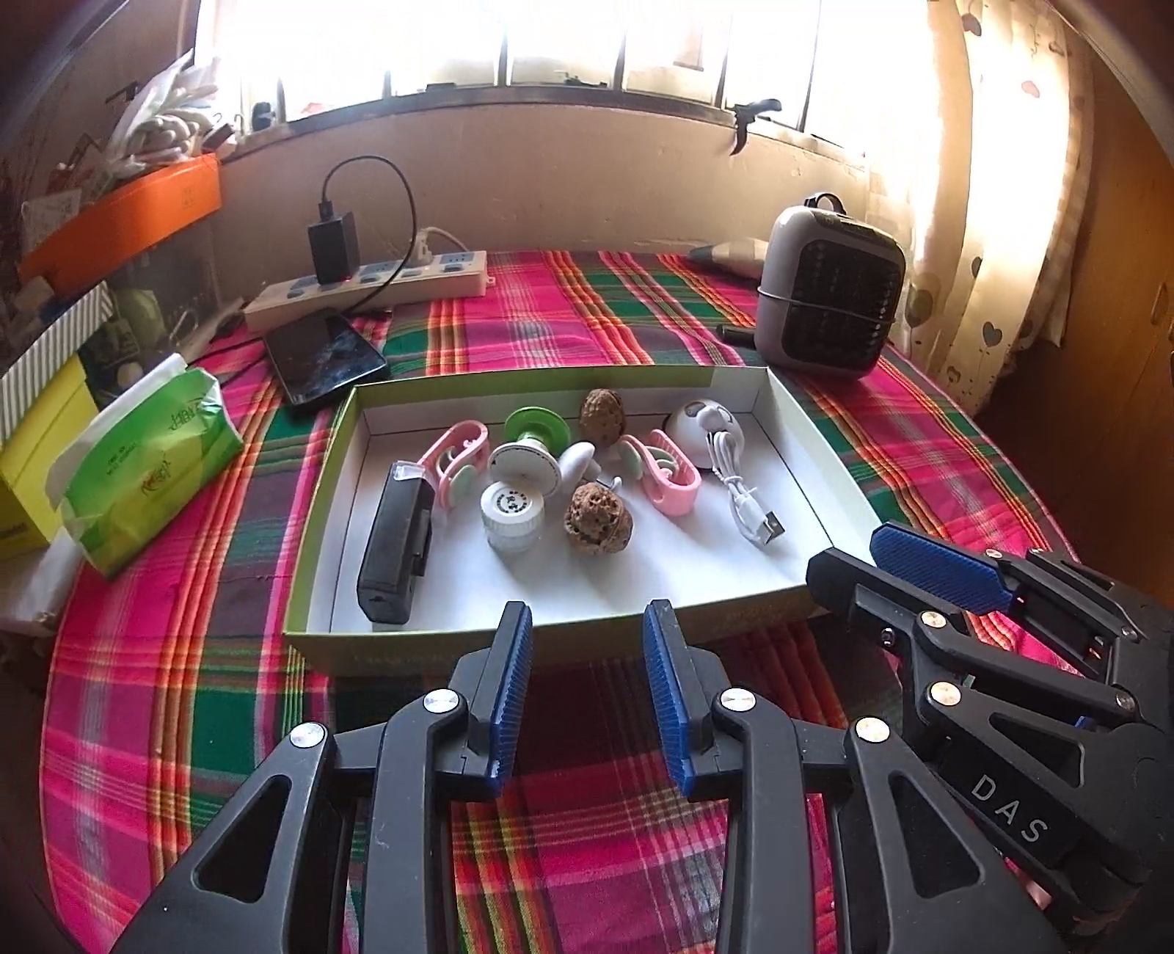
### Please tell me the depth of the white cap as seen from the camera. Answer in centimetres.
~18.3 cm

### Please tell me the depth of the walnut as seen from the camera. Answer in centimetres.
~17.6 cm

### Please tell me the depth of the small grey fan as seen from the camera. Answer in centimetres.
~27.2 cm

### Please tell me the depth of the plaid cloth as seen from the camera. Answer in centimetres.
~11.6 cm

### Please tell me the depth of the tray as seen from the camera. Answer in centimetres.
~21.2 cm

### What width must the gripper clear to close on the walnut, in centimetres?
~2.8 cm

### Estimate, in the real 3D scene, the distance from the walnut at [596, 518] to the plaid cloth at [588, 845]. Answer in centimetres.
~12.1 cm

